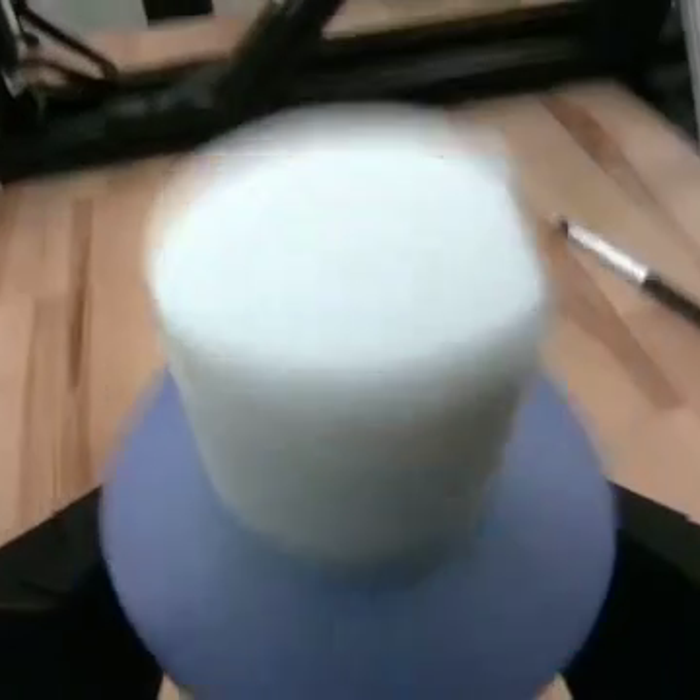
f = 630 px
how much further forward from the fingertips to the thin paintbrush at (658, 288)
15.3 centimeters

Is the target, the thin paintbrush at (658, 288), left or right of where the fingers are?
right

